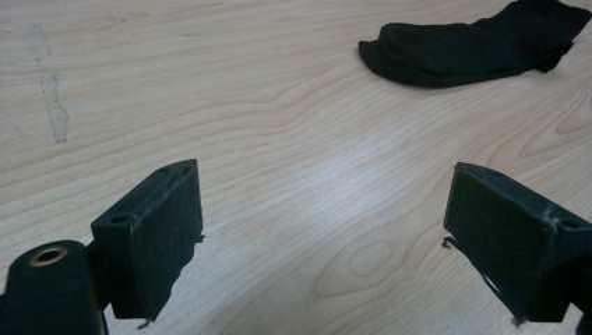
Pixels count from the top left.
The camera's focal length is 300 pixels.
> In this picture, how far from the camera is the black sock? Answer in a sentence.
It's roughly 285 mm from the lens.
